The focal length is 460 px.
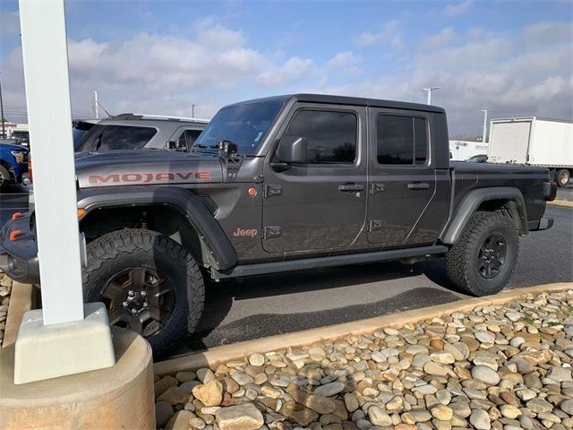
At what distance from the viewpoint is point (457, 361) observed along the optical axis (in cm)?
327

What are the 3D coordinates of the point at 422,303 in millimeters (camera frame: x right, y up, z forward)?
(1403, -912, 4773)

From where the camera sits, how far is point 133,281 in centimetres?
313

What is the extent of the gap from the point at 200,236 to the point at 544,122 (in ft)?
80.3

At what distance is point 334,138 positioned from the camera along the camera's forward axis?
406 cm

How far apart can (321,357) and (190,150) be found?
225 cm

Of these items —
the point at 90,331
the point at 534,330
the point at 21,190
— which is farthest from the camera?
the point at 21,190

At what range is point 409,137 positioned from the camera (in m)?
4.51

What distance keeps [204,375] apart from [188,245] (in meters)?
1.05

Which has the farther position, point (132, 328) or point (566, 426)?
point (132, 328)

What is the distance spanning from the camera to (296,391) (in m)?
2.77

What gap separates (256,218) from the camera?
3592 millimetres

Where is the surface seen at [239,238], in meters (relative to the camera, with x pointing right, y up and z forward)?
(-0.36, -0.18, 3.55)

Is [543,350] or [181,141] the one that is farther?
[181,141]

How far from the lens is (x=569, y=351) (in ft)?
11.1

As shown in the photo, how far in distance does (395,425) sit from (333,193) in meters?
1.96

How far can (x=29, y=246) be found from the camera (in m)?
3.12

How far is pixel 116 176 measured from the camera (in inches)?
123

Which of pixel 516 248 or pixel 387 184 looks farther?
pixel 516 248

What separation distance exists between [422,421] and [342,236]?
181cm

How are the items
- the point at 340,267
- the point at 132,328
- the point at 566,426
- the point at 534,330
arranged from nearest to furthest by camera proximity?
1. the point at 566,426
2. the point at 132,328
3. the point at 534,330
4. the point at 340,267

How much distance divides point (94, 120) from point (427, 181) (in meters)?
5.44

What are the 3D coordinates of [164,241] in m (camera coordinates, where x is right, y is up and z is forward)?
(-0.84, -0.18, 3.19)
